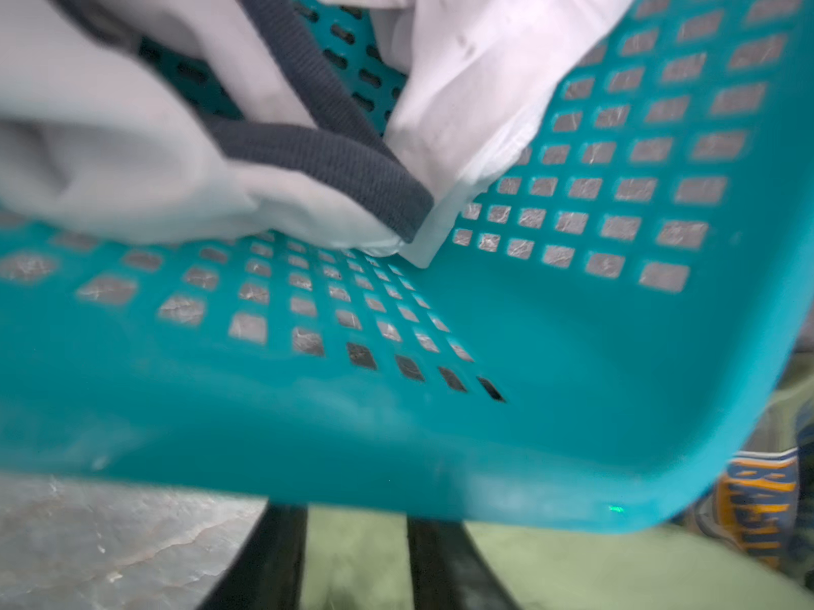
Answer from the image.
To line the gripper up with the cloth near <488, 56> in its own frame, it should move 1.6 inches right and 4.0 inches up.
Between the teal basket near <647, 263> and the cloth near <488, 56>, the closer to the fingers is the teal basket.
